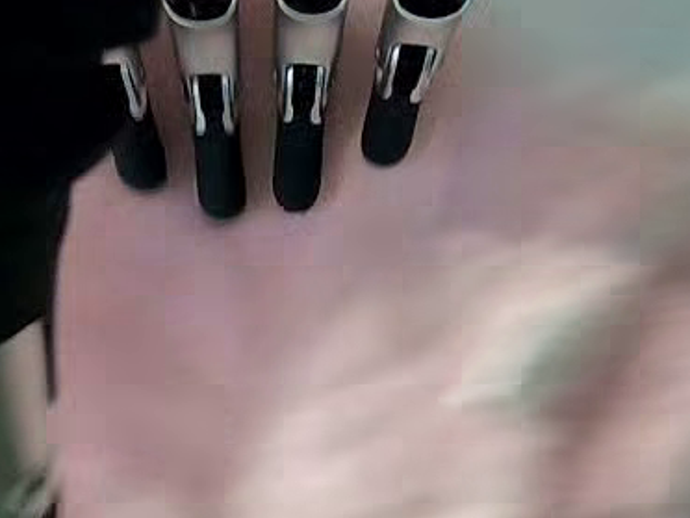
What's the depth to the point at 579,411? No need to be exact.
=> 20 cm
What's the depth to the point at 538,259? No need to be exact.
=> 19 cm
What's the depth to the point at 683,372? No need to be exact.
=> 21 cm
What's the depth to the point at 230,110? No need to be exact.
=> 14 cm
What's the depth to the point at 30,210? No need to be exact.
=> 6 cm
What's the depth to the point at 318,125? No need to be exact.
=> 15 cm
